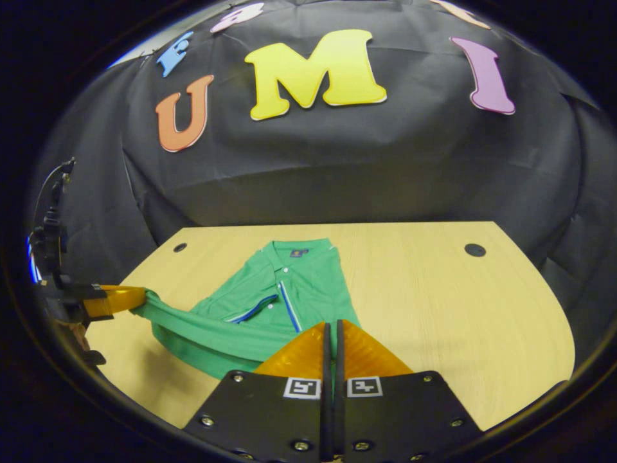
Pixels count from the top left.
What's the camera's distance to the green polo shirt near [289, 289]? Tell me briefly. That's 35.2 cm.
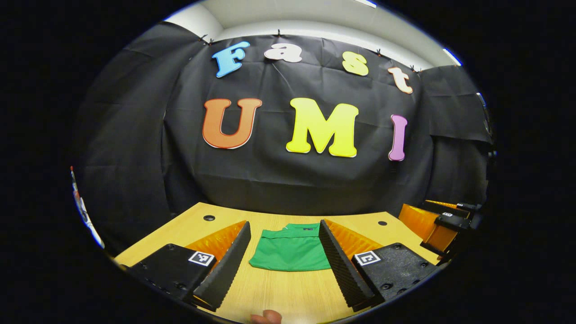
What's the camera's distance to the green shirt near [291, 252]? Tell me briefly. That's 35.4 cm.
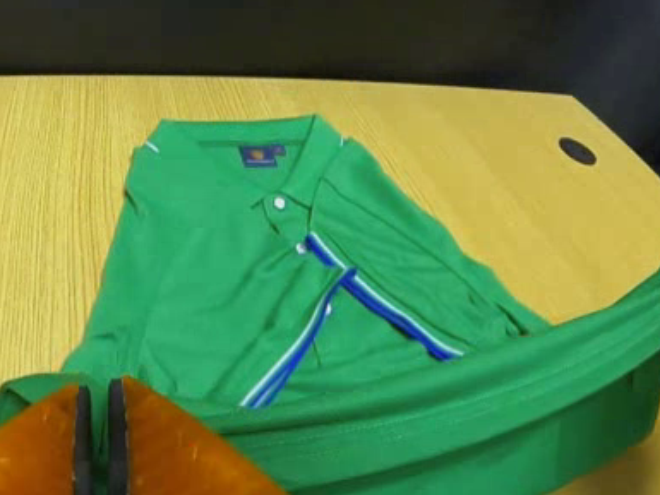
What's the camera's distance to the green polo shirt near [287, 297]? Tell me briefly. That's 31.1 cm.
